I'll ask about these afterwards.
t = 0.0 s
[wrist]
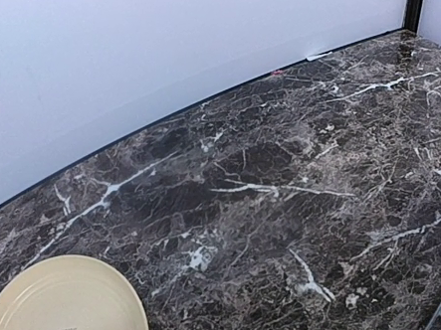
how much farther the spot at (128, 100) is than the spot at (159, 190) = 9 cm.
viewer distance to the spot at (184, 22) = 48 cm.
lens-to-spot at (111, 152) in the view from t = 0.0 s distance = 49 cm.
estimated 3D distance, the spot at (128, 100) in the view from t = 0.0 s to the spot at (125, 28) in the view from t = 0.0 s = 11 cm.
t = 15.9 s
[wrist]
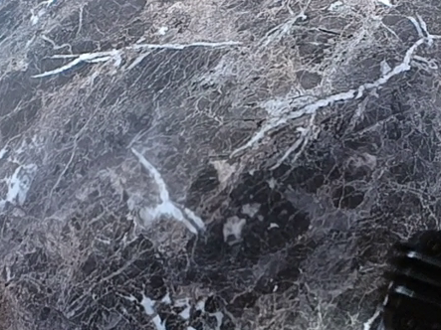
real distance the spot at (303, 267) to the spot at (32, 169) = 19 cm.
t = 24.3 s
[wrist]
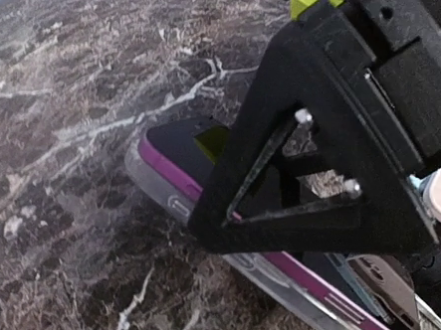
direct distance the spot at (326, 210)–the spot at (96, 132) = 20 cm.
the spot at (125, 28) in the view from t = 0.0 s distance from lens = 44 cm.
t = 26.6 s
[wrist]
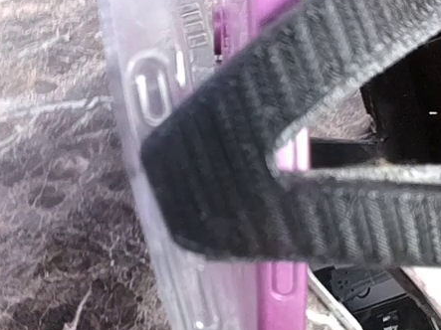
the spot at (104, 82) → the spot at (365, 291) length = 22 cm.
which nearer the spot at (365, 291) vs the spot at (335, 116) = The spot at (365, 291).
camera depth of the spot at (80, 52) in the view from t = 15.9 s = 25 cm.
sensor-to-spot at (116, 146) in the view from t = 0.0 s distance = 49 cm.
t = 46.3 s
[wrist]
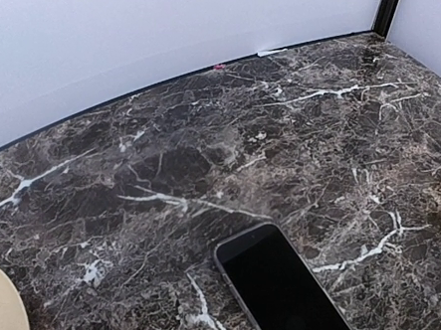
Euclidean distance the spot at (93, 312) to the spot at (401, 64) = 67 cm.
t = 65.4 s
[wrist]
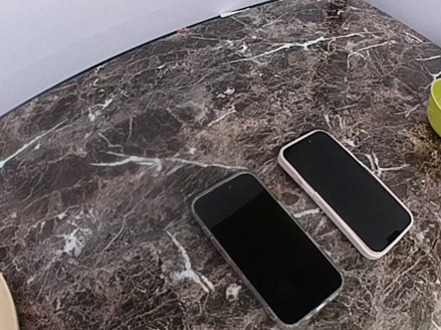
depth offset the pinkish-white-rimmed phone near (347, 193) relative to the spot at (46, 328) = 7 cm.
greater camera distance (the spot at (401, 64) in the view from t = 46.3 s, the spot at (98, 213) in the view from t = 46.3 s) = The spot at (401, 64) in the view from t = 46.3 s.
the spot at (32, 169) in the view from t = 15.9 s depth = 22 cm.
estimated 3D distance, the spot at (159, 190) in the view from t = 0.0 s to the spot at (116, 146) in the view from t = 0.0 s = 12 cm.
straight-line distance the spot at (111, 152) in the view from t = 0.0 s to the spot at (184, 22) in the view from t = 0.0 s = 22 cm.
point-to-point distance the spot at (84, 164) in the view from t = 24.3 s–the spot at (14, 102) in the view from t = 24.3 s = 11 cm.
